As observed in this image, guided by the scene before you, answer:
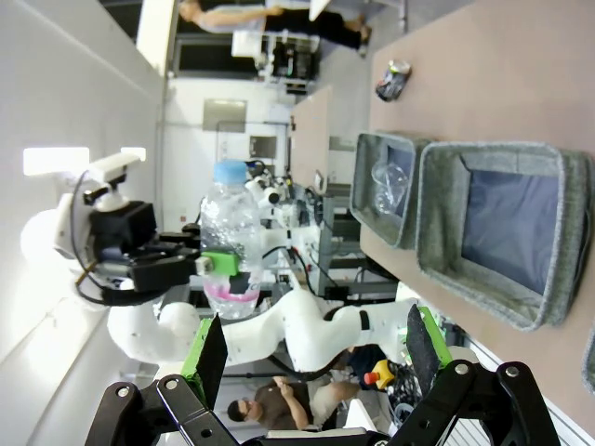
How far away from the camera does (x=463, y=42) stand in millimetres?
511

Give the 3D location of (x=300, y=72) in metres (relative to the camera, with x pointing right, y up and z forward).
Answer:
(0.069, 2.310, 4.571)

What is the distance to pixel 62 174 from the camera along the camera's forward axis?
211.4cm

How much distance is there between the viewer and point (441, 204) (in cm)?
56.4

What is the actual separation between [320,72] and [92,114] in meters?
3.158

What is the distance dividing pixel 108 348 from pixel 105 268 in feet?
10.693

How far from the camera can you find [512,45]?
1.295ft

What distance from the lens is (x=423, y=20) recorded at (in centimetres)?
201.3

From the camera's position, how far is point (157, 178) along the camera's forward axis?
16.713ft

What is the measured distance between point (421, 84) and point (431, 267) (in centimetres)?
41.1

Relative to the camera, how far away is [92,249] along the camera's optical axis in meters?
0.353

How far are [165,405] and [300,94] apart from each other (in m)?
5.724

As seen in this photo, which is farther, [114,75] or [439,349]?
[114,75]

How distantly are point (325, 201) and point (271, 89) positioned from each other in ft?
14.280

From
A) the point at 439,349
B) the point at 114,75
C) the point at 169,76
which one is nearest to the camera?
the point at 439,349

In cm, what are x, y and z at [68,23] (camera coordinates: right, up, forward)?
(-171.0, 156.5, 177.3)

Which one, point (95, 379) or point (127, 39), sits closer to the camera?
point (95, 379)

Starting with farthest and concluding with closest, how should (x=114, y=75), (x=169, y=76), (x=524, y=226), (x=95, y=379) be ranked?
(x=169, y=76) > (x=114, y=75) > (x=95, y=379) > (x=524, y=226)

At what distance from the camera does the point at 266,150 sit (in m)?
5.496

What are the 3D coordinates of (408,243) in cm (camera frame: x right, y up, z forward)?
(22.4, -2.4, 65.0)

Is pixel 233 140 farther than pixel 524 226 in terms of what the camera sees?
Yes

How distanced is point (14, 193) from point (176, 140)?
13.206ft

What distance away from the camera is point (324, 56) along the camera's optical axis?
426.3cm
